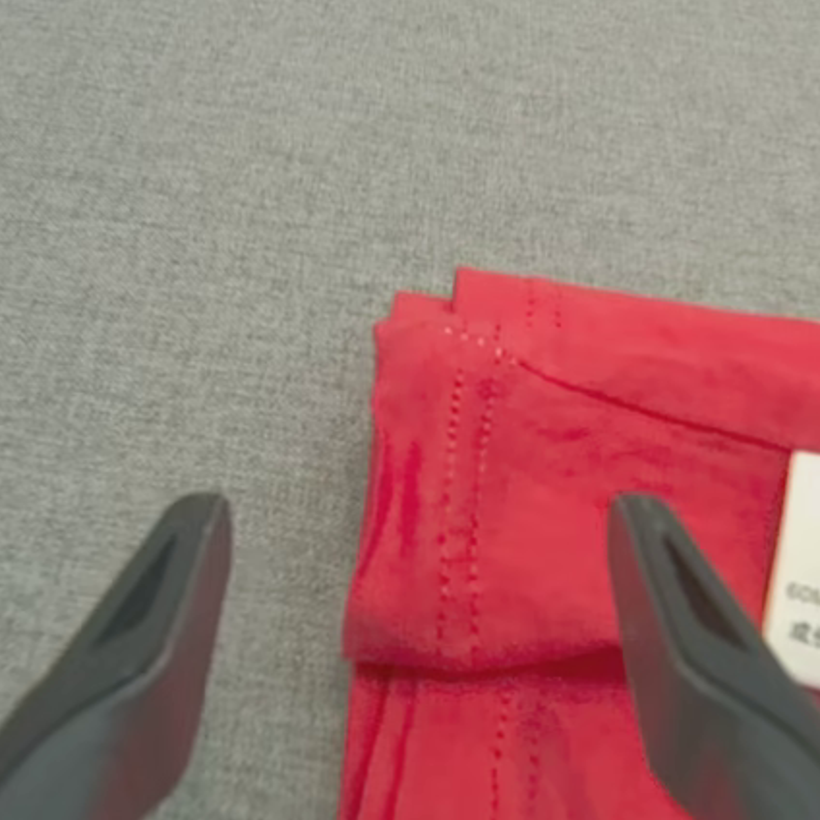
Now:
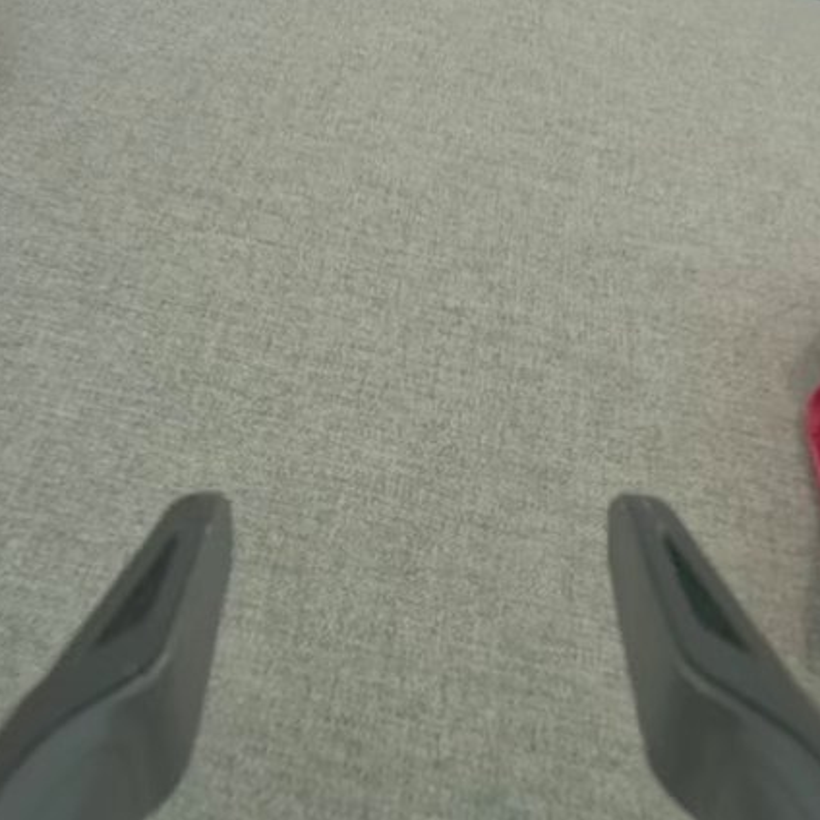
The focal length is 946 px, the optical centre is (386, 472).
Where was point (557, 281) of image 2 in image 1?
[479, 245]
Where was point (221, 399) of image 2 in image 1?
[101, 408]
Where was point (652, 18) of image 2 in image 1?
out of view
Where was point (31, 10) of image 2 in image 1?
out of view
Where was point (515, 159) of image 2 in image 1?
[430, 113]
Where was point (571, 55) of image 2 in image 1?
out of view
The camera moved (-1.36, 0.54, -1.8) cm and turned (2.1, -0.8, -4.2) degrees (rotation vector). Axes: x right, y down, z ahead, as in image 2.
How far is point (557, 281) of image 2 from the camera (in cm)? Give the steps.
Same point in image 1: (479, 245)
Lens distortion: small
Corrected for the turn = (479, 245) rotated by (-2.1, 0.8, 4.2) degrees = (507, 289)
Shift in x = 507 - 557 = -50 px
Pixels from centre = 507 - 386 = 121 px
Depth = (focal length * move right - pixels from centre * move ahead) / shift = (946 * (-1.36) - 121 * (-1.8)) / (-50) = (-1286.56 - (-217.8)) / (-50) = -1068.76 / (-50) = 21.4 cm
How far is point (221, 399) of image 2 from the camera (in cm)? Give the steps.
Same point in image 1: (101, 408)
Lens distortion: small
Corrected for the turn = (101, 408) rotated by (-2.1, 0.8, 4.2) degrees = (120, 423)
Shift in x = 120 - 221 = -101 px
Pixels from centre = 120 - 386 = -266 px
Depth = (focal length * move right - pixels from centre * move ahead) / shift = (946 * (-1.36) - (-266) * (-1.8)) / (-101) = (-1286.56 - 478.8) / (-101) = -1765.36 / (-101) = 17.5 cm
